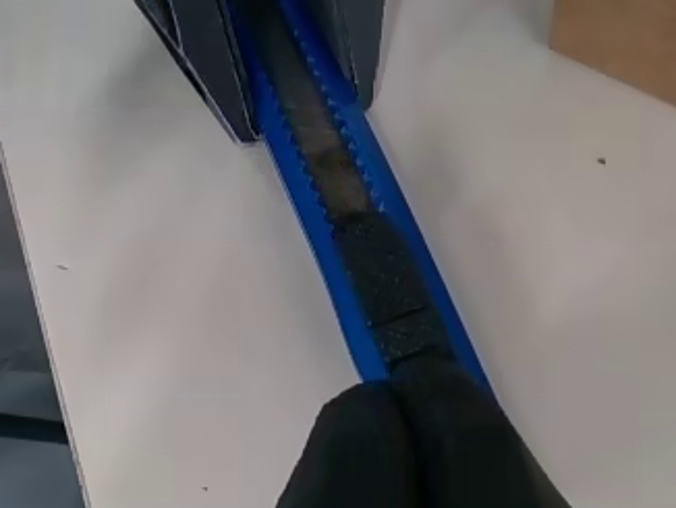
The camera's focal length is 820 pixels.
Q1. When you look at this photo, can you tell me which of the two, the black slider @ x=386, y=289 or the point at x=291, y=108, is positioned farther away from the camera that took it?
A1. The point at x=291, y=108 is further away.

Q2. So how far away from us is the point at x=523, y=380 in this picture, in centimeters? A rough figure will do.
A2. Maybe 12 centimeters.

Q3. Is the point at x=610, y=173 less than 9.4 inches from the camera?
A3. Yes.

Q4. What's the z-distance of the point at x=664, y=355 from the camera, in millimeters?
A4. Close to 118 millimeters.

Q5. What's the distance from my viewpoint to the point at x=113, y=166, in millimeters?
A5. The camera is 147 millimeters from the point at x=113, y=166.

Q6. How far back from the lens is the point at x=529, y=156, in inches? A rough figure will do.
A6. Depth: 5 inches.

